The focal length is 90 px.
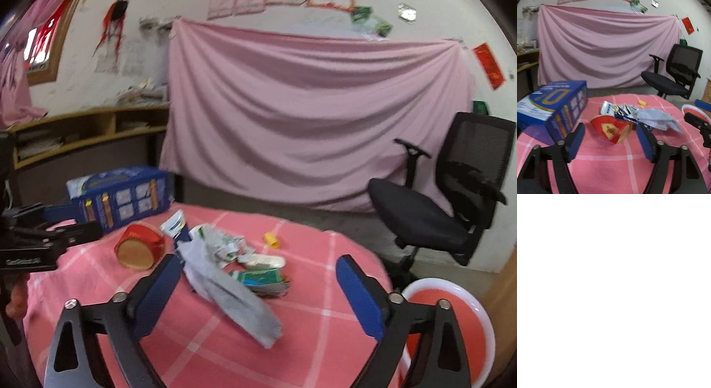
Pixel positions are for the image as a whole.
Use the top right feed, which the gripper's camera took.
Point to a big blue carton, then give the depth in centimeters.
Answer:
[553,107], 12.1 centimeters

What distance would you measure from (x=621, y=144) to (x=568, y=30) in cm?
104.9

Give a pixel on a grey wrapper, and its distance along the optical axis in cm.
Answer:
[658,119], 17.3 cm

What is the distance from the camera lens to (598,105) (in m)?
0.289

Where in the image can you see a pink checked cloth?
[604,168]

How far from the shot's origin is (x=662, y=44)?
921mm

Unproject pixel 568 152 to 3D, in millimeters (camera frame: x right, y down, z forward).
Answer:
(-37, 46, 59)

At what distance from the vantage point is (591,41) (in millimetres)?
795

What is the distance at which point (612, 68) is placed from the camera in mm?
974

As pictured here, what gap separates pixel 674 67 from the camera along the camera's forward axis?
87.1cm

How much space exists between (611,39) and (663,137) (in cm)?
97.8

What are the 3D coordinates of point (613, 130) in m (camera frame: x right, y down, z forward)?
(0.000, 0.062, 0.160)

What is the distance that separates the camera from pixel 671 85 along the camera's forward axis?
0.636 m

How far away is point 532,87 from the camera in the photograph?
2.897ft

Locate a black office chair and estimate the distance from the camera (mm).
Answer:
(675, 74), 884 mm

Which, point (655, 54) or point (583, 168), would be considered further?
point (655, 54)

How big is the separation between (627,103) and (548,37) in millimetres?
1028

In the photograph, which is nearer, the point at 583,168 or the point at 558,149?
the point at 558,149

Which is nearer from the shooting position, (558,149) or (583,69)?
(558,149)

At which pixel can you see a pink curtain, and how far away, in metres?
(604, 47), 0.847 metres

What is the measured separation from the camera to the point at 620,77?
40.72 inches

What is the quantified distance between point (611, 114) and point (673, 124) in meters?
0.158
